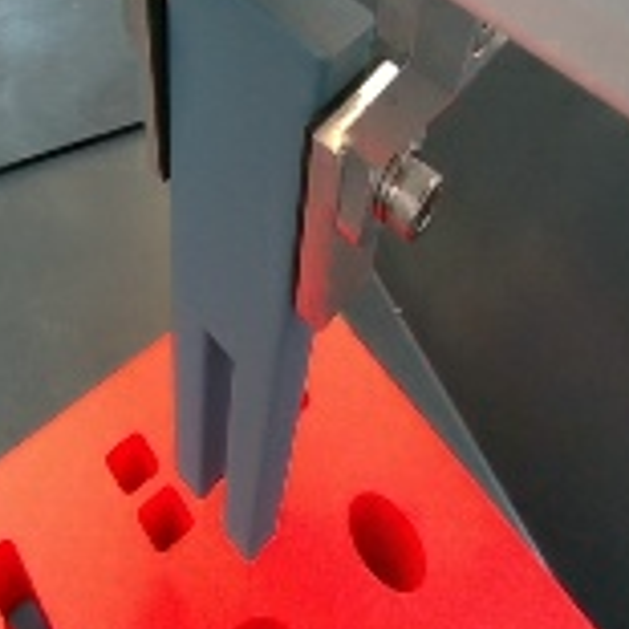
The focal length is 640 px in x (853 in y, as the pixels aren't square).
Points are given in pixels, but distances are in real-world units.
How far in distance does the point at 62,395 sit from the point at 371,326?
18.4 centimetres

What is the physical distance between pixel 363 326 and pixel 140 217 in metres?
0.153

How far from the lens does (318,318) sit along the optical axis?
0.138 meters

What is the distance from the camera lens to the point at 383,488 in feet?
0.937

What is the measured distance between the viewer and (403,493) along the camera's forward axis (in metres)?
0.286

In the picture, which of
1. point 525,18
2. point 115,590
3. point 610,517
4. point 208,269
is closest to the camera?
point 525,18

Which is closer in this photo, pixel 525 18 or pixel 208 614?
pixel 525 18

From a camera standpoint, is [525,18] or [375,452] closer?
[525,18]

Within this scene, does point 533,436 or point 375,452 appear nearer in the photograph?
point 375,452

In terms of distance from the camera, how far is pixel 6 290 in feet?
1.175

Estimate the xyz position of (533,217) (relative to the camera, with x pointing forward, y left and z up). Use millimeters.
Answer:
(330, -106, 36)

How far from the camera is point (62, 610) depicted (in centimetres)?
23.3

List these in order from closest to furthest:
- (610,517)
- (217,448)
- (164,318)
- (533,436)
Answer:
(217,448) < (610,517) < (533,436) < (164,318)

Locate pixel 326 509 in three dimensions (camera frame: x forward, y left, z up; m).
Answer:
(0.276, -0.005, -0.063)

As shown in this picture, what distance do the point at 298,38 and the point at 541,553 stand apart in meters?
0.291

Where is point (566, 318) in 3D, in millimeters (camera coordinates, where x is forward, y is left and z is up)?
(322, -119, -2)

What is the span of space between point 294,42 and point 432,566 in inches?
8.05

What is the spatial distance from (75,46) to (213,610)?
309 mm

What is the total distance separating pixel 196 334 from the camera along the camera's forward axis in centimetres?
17.6

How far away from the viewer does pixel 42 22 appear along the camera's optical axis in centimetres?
40.6

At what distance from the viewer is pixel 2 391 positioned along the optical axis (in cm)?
32.6

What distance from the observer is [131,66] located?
43.6 centimetres

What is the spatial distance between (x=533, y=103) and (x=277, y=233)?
0.228m
